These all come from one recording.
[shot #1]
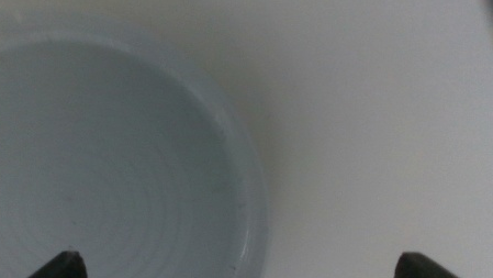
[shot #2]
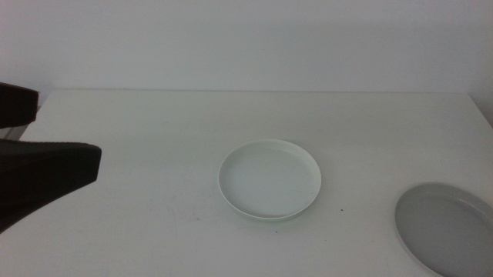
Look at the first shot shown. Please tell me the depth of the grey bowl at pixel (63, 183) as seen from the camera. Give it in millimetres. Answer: roughly 230mm
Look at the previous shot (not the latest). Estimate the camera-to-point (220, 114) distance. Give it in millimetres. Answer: roughly 224mm
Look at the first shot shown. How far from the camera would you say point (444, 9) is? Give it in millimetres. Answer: roughly 229mm
